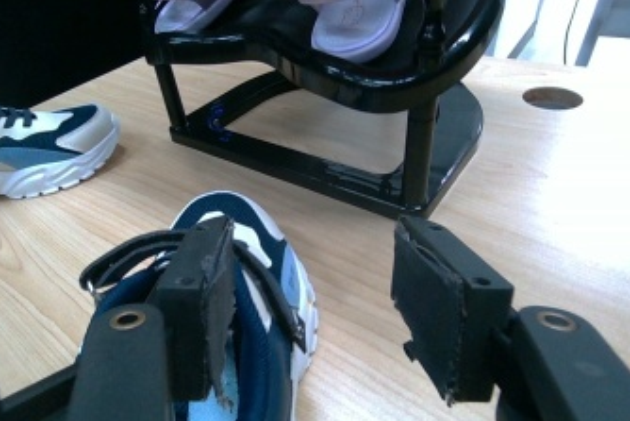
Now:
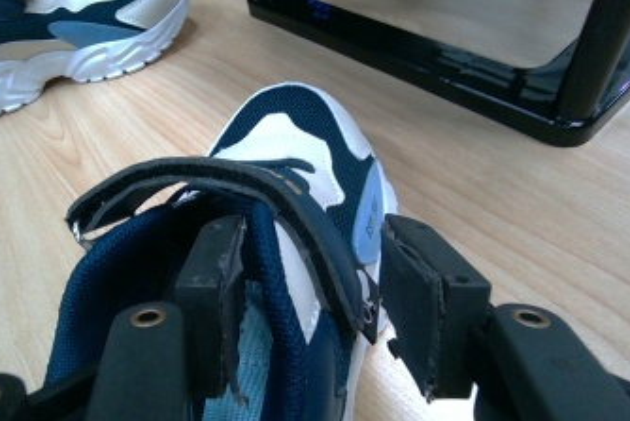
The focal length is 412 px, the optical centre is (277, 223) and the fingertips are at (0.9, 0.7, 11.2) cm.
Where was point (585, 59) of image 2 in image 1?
[411, 165]
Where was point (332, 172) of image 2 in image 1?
[261, 248]
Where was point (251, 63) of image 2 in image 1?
[177, 177]
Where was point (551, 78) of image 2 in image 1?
[398, 179]
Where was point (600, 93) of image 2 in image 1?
[426, 187]
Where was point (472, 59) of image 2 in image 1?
[345, 169]
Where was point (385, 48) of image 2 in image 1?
[285, 163]
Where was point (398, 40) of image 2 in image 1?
[294, 158]
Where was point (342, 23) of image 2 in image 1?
[249, 146]
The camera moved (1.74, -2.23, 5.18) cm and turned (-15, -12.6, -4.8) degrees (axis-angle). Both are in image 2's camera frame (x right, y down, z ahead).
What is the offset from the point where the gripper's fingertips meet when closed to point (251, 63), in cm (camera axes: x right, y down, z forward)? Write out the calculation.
In image 1: (177, 177)
Lens distortion: small
With the camera's turn undone = (177, 177) rotated by (15, 12.6, 4.8) degrees = (275, 60)
Parallax in x = 275 - 251 = 24 px
Pixels from centre = 275 - 277 = -2 px
Depth = (focal length × move right - pixels from centre × move ahead) / parallax = (412 × 1.74 - (-2) × 5.18) / 24 = (716.88 - (-10.36)) / 24 = 727.24 / 24 = 30.3 cm
Right of the camera = (x - centre x) × depth / focal length = (251 - 277) × 30.3 / 412 = -1.9 cm
Down from the camera = (y - centre y) × depth / focal length = (63 - 223) × 30.3 / 412 = -11.8 cm
From the fingertips = (right, down, depth) - fingertips = (-1.9, -11.8, 30.3) - (0.9, 0.7, 11.2) = (-2.8, -12.5, 19.1) cm
Is that point where the fingertips would close? no
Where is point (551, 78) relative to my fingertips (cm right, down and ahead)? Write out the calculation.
In image 1: (398, 179)
Lens distortion: small, but the parallax is too slight for a reliable depth
Estimated depth ≈ 20.5 cm
Right of the camera ≈ 13.8 cm
Down from the camera ≈ -7.3 cm
From the fingertips = (right, down, depth) - fingertips = (13.8, -7.3, 20.5) - (0.9, 0.7, 11.2) = (12.9, -8.0, 9.3) cm
Is that point where the fingertips would close? no
